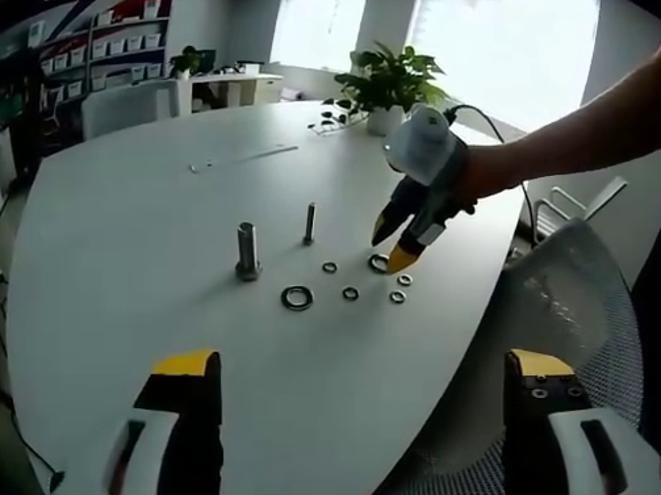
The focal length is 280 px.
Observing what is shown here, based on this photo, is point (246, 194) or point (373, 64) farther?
point (373, 64)

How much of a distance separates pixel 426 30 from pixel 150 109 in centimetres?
262.2

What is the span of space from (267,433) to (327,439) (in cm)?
4.9

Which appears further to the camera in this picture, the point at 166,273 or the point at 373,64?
the point at 373,64

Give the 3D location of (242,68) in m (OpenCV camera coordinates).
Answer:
(-1.454, -2.774, 3.563)

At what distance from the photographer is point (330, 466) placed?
6.56 inches

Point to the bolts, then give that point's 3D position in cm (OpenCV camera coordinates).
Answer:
(249,250), at (-9.0, 0.3, 29.7)

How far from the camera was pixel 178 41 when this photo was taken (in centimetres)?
348.5

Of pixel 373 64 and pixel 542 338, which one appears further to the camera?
pixel 373 64

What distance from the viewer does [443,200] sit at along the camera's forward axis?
27.5cm

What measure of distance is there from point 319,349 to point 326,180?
15.37 inches

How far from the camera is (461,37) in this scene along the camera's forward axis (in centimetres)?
185.0

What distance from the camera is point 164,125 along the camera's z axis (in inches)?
31.73

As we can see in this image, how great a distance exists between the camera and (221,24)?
3802mm

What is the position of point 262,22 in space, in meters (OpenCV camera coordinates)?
(-1.264, -3.757, 3.459)

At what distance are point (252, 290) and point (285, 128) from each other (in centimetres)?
72.1

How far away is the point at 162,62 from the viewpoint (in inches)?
138.98

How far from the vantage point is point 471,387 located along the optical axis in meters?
0.232
